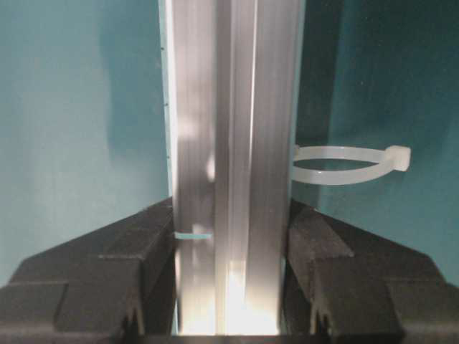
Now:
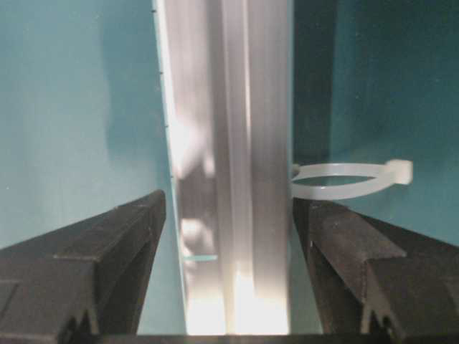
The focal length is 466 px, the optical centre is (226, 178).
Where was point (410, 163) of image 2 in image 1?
[409, 150]
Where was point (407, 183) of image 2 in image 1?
[405, 169]
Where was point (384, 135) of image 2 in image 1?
[386, 122]
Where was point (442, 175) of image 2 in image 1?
[441, 164]
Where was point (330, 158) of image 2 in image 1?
[330, 141]
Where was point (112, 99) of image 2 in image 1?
[115, 75]
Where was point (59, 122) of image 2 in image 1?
[60, 97]
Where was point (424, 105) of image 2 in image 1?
[427, 93]
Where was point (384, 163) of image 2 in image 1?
[384, 149]
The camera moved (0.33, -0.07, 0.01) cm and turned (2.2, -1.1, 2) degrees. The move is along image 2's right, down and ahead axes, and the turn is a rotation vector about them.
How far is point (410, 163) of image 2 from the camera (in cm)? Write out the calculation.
In image 1: (409, 150)
Lens distortion: small
Without the rotation = (409, 150) rotated by (-2.2, 1.1, -2) degrees = (418, 161)
Parallax in x = 418 − 410 = 8 px, too small to triangulate
Estimated depth ≈ 17.1 cm
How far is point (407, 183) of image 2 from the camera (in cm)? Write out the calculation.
In image 1: (405, 169)
Lens distortion: small
Without the rotation = (405, 169) rotated by (-2.2, 1.1, -2) degrees = (415, 180)
Parallax in x = 415 − 407 = 8 px, too small to triangulate
Estimated depth ≈ 17.2 cm
